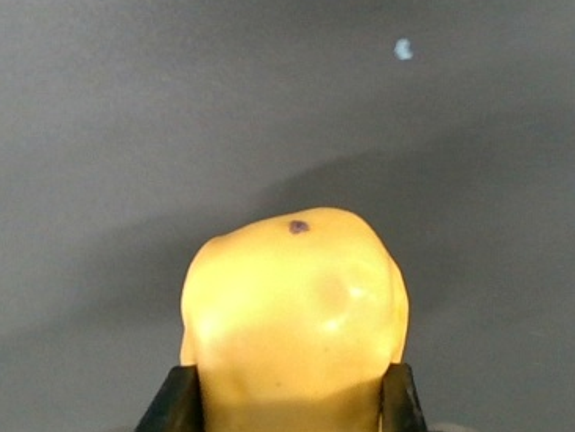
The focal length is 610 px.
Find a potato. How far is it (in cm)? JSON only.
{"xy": [294, 352], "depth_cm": 14.2}
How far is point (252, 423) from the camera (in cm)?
14.7
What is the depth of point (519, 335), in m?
0.254
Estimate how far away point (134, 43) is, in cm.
18.4
